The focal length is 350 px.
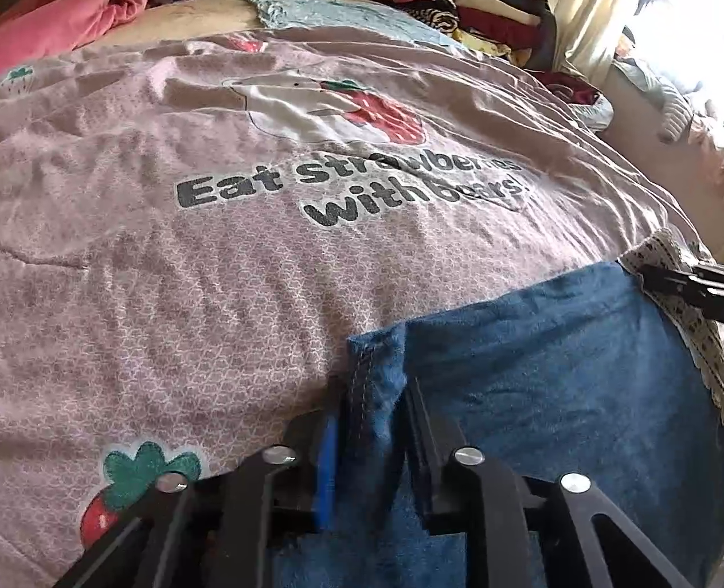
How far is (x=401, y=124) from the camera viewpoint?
0.25 metres

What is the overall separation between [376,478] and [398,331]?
0.162ft

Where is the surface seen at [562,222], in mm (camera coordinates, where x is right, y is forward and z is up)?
(150, 232, 55)

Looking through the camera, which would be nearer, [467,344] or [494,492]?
[494,492]

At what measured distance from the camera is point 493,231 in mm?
189

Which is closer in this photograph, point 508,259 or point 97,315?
point 97,315

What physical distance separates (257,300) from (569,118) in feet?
1.87

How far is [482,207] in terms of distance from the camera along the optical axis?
20.6cm

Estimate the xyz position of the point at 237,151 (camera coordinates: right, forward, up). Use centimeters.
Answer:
(-7.1, 18.0, 8.1)

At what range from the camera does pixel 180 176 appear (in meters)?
0.16

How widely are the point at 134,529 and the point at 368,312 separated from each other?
0.356ft

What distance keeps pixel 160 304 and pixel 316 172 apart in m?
0.11

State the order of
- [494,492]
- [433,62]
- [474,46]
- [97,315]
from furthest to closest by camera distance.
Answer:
[474,46] > [433,62] > [97,315] > [494,492]

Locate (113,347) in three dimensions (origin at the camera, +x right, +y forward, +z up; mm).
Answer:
(-89, 102, -18)

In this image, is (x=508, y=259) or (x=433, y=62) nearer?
(x=508, y=259)

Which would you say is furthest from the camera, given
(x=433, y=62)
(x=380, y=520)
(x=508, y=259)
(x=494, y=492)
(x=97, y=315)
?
(x=433, y=62)

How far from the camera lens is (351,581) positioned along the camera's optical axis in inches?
2.83

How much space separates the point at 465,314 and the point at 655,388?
4.75 inches

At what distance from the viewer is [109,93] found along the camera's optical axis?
184 millimetres

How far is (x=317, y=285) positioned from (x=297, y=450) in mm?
73

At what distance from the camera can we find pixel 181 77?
0.747 ft

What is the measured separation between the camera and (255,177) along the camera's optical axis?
167mm

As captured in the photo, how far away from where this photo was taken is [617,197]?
0.27 meters
